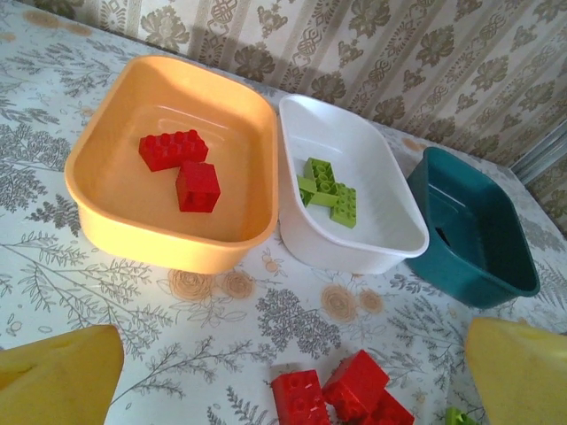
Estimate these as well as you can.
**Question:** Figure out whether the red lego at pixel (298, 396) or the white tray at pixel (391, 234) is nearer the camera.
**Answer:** The red lego.

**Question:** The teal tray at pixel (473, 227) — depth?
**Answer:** Roughly 55.7cm.

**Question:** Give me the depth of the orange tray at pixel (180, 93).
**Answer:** Roughly 40.9cm.

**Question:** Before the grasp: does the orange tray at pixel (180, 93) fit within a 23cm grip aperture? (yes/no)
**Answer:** Yes.

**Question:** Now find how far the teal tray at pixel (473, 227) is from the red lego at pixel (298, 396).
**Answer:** Roughly 43.9cm.

